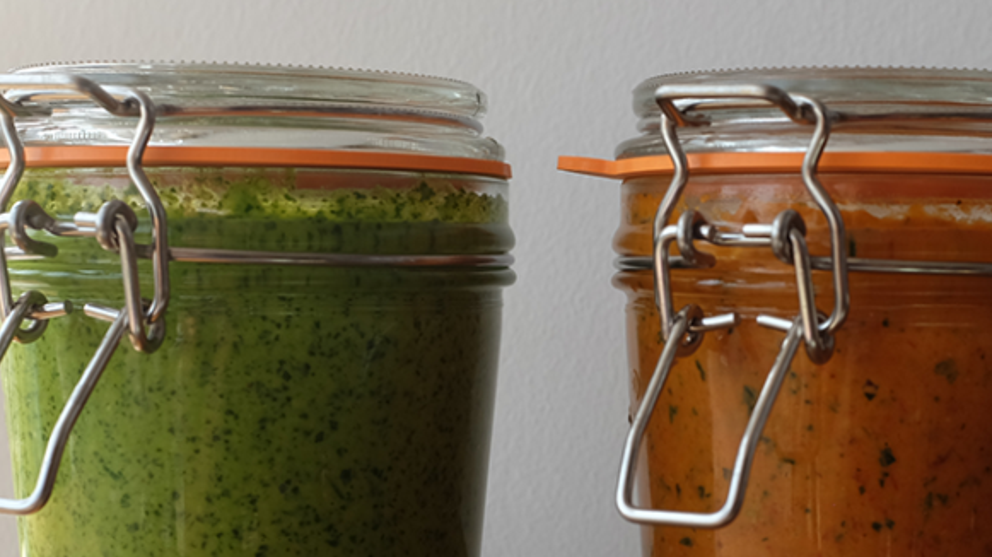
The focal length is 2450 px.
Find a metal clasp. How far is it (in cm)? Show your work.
Location: (35, 304)
Edges: (11, 511), (101, 87)
Size in pixels = sqrt((101 - 11)**2 + (511 - 87)**2) = 433 px
Real size ~ 7.4 cm
Depth = focal length * real size / size in pixels = 2450 * 7.4 / 433 = 41.9 cm
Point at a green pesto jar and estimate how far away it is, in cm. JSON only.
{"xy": [243, 369], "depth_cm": 42.7}
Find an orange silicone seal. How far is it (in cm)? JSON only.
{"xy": [863, 161], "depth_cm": 41.2}
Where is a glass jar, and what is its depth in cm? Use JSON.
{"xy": [878, 380], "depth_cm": 41.3}
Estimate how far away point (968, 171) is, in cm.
41.2
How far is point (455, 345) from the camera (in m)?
0.449
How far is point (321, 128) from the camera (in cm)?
43.9
